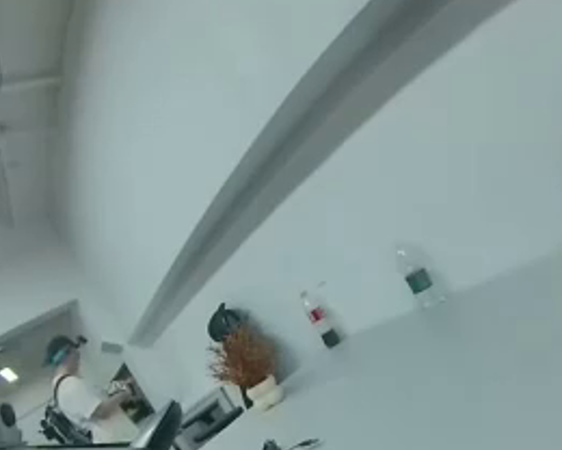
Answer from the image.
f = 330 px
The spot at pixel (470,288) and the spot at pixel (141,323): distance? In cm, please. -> 226 cm
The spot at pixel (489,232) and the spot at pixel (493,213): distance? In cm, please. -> 5 cm
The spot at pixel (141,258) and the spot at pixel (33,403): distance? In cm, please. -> 299 cm
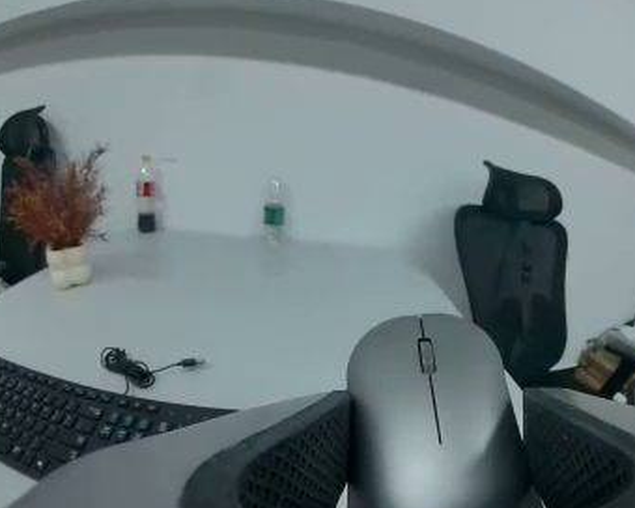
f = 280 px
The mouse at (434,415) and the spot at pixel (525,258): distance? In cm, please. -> 85 cm
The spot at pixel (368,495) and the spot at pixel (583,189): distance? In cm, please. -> 143 cm
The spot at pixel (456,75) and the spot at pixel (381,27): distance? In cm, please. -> 31 cm
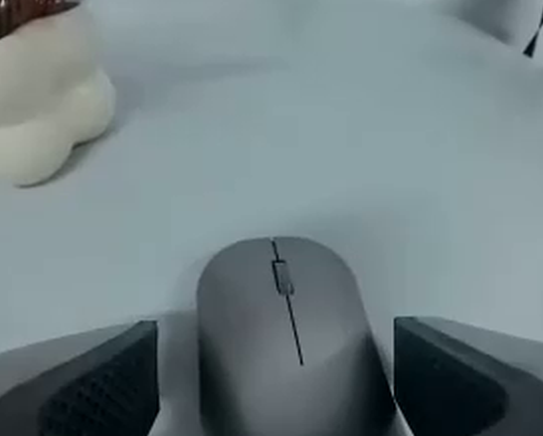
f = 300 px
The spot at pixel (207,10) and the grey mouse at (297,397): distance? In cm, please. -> 46 cm
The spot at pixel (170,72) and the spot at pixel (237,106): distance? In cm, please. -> 8 cm
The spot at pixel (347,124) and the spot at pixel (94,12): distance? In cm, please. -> 41 cm
